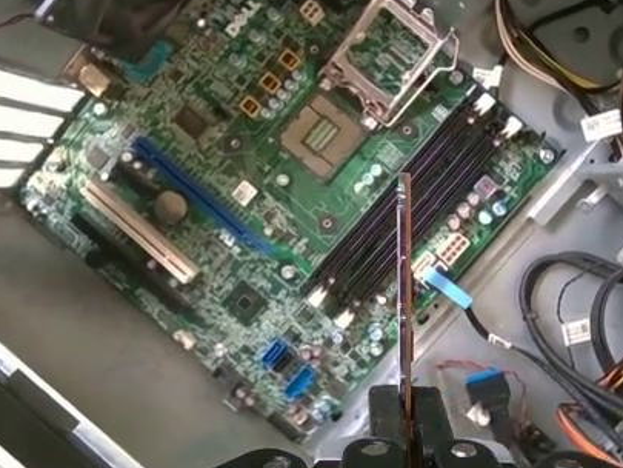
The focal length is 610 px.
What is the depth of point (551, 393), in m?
0.377
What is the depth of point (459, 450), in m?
0.120
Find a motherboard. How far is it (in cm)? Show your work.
Pixel: (223, 183)
Edge pixels: (156, 322), (426, 12)
Size in pixels = √((426 − 156)² + (322 − 12)²) = 411 px
Real size ≈ 24.9 cm
Distance from the camera = focal length × real size / size in pixels = 610 × 24.9 / 411 = 37.0 cm
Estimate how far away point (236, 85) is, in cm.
37.3
